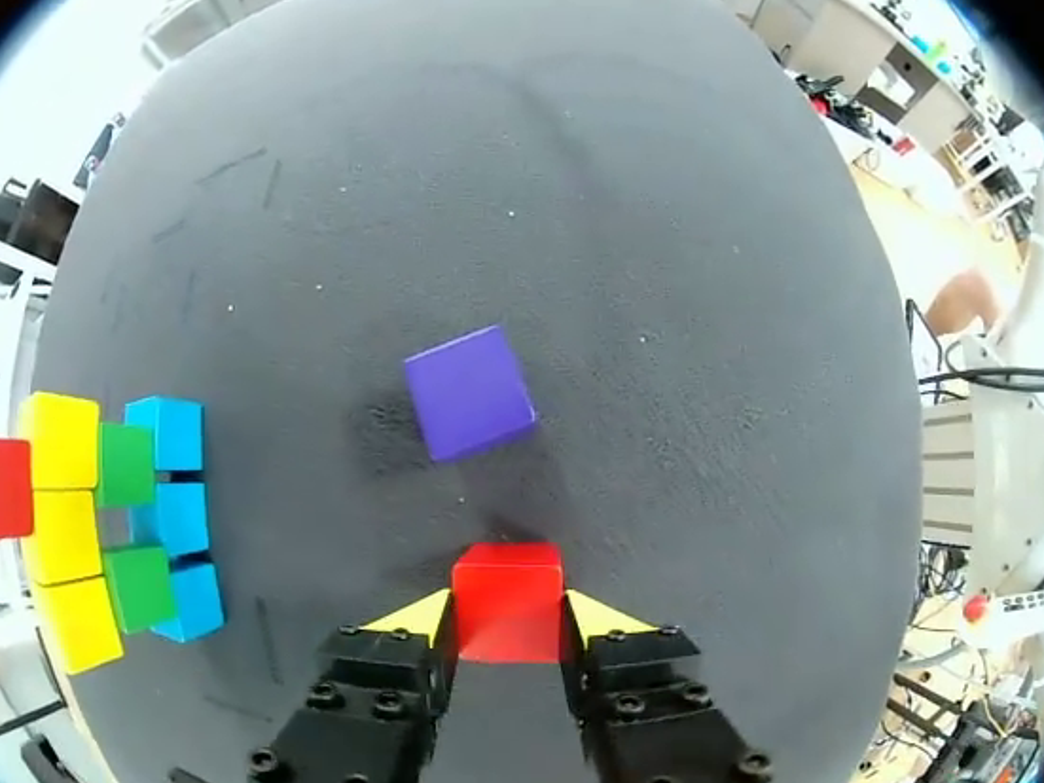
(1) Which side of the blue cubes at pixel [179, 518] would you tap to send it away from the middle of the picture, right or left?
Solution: right
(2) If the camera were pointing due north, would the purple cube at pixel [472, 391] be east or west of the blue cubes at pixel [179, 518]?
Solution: east
